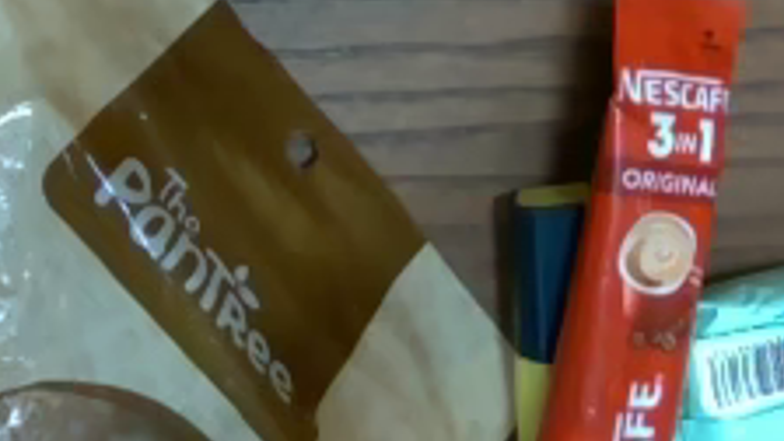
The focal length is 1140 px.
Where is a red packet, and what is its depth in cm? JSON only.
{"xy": [642, 260], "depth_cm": 22.4}
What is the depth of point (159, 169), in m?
0.21
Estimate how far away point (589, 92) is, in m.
0.25
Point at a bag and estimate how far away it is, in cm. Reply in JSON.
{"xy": [75, 341], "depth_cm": 20.6}
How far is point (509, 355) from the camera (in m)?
0.25
